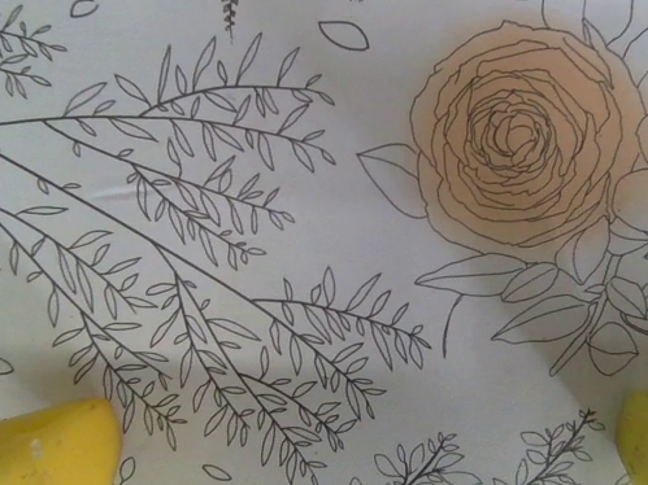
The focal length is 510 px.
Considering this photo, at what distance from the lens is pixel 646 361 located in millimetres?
88

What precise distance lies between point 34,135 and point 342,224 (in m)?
0.059

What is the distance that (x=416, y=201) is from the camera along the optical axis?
89mm

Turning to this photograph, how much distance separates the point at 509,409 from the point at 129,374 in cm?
7.2

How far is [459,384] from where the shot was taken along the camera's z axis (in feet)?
0.303

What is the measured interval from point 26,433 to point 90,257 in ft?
0.102

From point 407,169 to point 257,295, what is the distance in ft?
0.116

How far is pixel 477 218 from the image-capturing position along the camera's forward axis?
0.089 meters

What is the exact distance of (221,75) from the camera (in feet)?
0.297

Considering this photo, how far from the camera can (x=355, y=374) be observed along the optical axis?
9.4 cm

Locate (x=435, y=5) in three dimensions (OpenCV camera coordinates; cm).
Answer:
(1.9, -4.1, 8.5)

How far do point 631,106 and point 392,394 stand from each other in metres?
0.067

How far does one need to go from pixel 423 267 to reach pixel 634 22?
56 mm

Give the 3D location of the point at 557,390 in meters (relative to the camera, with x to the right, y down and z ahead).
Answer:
(0.043, 0.028, 0.091)

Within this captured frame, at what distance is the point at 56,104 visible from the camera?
94 mm

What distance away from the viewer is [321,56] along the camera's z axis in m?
0.088

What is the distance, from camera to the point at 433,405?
9.3 centimetres

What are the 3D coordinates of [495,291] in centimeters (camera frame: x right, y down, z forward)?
(3.1, 0.9, 9.0)
